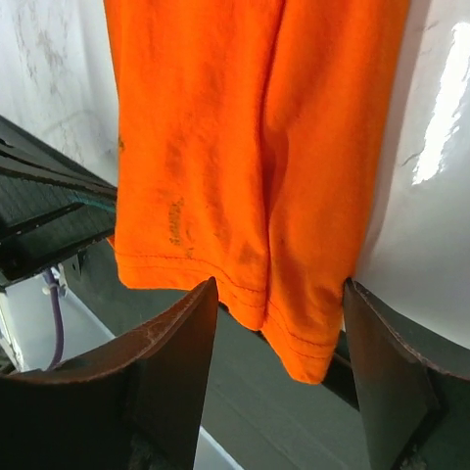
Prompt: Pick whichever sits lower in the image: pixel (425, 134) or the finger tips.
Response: the finger tips

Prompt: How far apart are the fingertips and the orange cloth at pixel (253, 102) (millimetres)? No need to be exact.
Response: about 70 mm

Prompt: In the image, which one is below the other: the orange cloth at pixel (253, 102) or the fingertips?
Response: the fingertips

